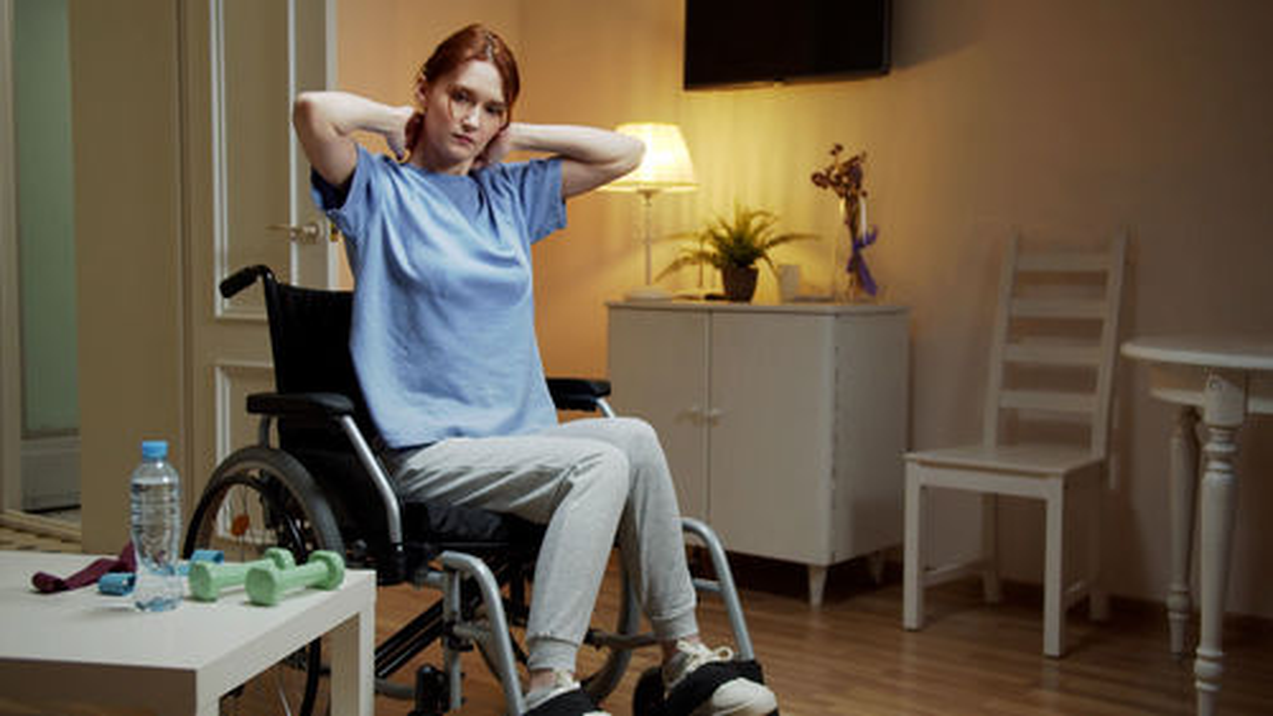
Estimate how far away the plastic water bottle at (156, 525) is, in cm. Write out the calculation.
Edges: (153, 440), (158, 611)
Physical span ≈ 20.3 cm
Span in the image = √((158 − 153)² + (611 − 440)²) = 171 px
Focal length ≈ 1330 px
Depth = focal length × physical span / span in the image = 1330 × 20.3 / 171 = 157.9 cm
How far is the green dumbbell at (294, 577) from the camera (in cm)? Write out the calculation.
Edges: (243, 588), (344, 560)
Physical span ≈ 12.2 cm
Span in the image = √((344 − 243)² + (588 − 560)²) = 105 px
Depth = focal length × physical span / span in the image = 1330 × 12.2 / 105 = 154.5 cm
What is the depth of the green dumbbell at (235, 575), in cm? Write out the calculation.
Edges: (187, 574), (295, 566)
Physical span ≈ 12.7 cm
Span in the image = √((295 − 187)² + (574 − 566)²) = 108 px
Depth = focal length × physical span / span in the image = 1330 × 12.7 / 108 = 156.4 cm
